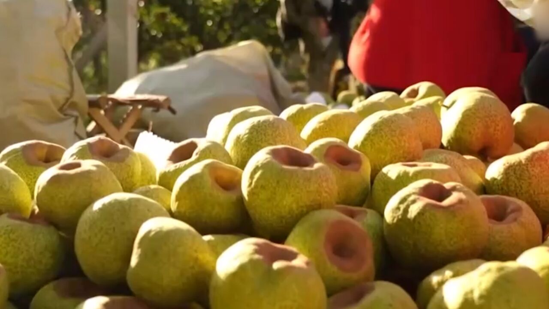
- Give the true size of the green pear near 266,279 along its longest axis. In cm, please.
- ~8.4 centimetres
- How wide is the ripe pear near 435,224, so I know how far to open the claw in cm?
- ~8.9 centimetres
